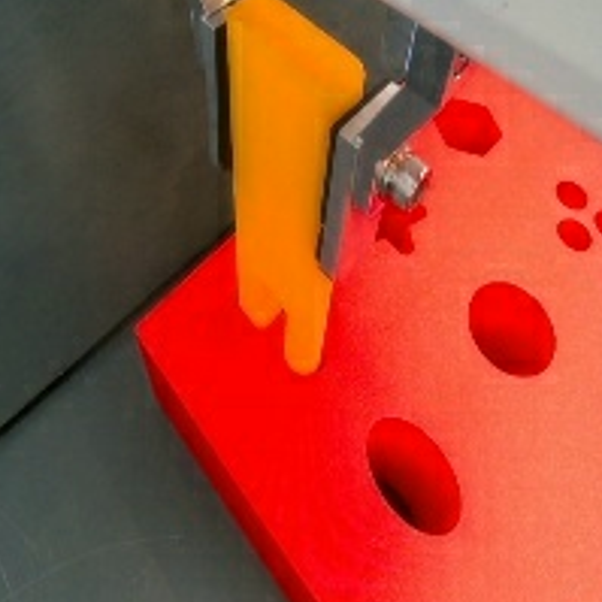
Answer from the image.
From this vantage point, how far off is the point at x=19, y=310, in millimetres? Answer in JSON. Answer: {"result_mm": 222}
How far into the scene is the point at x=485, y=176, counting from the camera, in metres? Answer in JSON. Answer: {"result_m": 0.252}
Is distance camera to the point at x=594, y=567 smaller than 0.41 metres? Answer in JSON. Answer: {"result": true}
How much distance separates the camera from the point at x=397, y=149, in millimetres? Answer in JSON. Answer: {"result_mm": 108}
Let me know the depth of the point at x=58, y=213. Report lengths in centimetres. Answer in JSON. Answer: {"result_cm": 22.9}
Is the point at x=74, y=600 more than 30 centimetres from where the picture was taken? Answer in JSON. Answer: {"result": false}
